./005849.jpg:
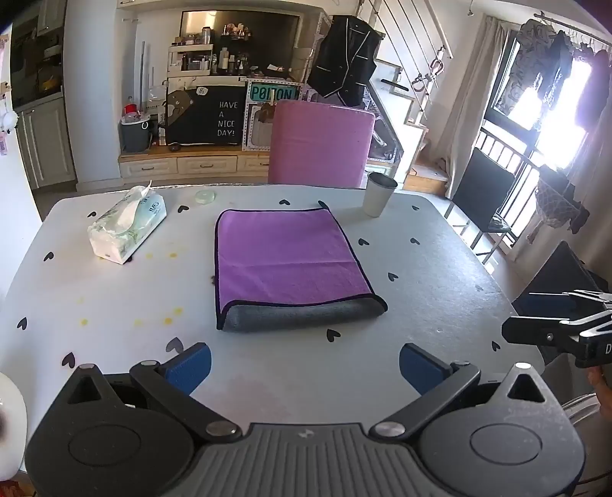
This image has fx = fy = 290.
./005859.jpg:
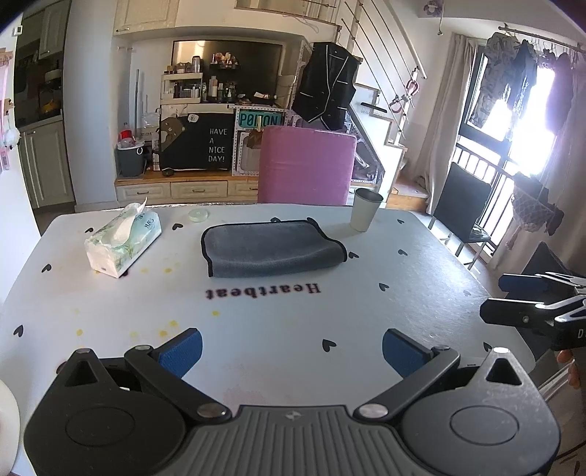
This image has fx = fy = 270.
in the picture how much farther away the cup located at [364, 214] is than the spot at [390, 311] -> 18.9 centimeters
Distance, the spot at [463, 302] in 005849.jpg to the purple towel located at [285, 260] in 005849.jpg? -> 40.8 centimeters
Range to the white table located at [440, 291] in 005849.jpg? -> 58.9 centimeters
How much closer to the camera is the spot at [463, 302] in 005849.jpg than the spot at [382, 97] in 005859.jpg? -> 133.9 centimeters
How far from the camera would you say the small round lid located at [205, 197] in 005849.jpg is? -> 65.0 centimeters
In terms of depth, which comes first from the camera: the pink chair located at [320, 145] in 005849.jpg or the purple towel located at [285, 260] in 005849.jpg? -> the purple towel
